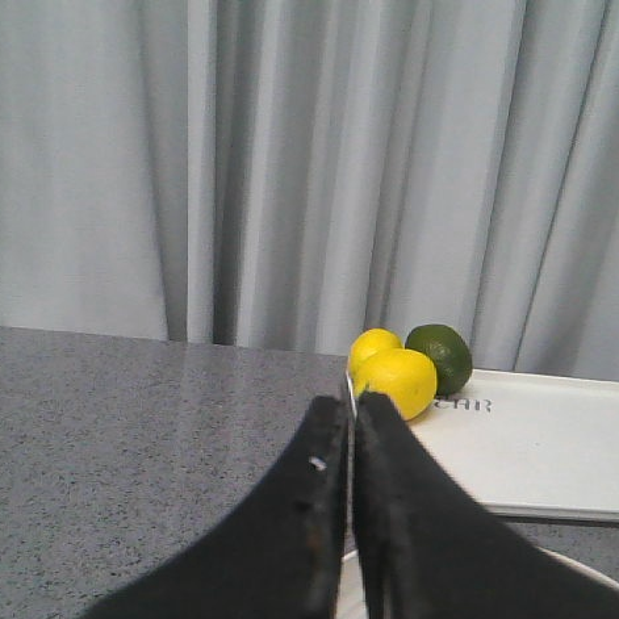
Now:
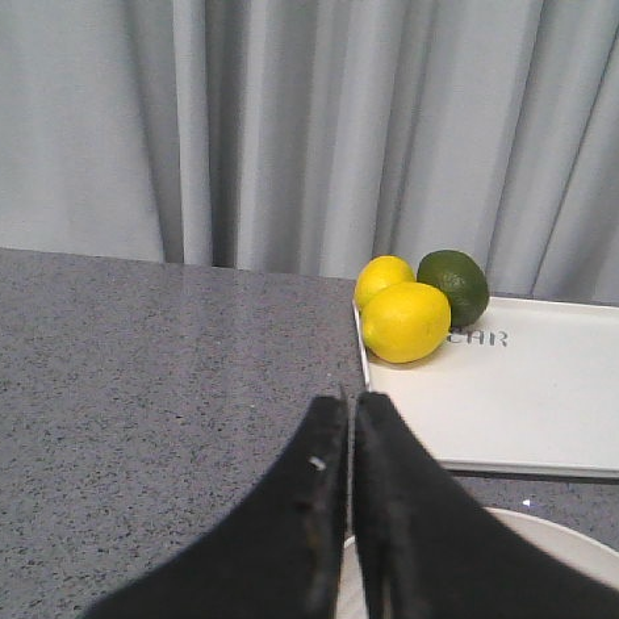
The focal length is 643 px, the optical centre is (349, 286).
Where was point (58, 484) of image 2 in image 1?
[72, 519]
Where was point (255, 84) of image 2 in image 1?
[258, 178]
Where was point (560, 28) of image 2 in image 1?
[525, 132]
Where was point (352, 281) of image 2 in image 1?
[345, 357]
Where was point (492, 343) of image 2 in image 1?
[477, 409]
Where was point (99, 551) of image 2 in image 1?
[111, 574]
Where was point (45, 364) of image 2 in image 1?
[58, 422]
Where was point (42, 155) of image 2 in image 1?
[62, 241]
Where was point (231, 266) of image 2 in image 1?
[231, 344]
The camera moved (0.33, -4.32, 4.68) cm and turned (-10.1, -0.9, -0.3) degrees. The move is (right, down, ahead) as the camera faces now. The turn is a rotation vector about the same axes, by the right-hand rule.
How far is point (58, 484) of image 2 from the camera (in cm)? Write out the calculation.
In image 1: (72, 519)
Lens distortion: small
Without the rotation = (72, 519) rotated by (10.1, 0.9, 0.3) degrees = (95, 395)
Shift in y = 395 − 484 = -89 px
Pixels from centre = 395 − 286 = 109 px
Depth = (focal length × move down − pixels from centre × move ahead) ÷ shift = (643 × (-4.32) − 109 × 4.68) ÷ (-89) = (-2777.76 − 510.12) ÷ (-89) = -3287.88 ÷ (-89) = 36.9 cm
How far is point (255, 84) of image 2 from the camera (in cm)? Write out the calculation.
In image 1: (258, 178)
Lens distortion: small
Without the rotation = (258, 178) rotated by (10.1, 0.9, 0.3) degrees = (265, 56)
Shift in y = 56 − 84 = -28 px
Pixels from centre = 56 − 286 = -230 px
Depth = (focal length × move down − pixels from centre × move ahead) ÷ shift = (643 × (-4.32) − (-230) × 4.68) ÷ (-28) = (-2777.76 − (-1076.4)) ÷ (-28) = -1701.36 ÷ (-28) = 60.8 cm
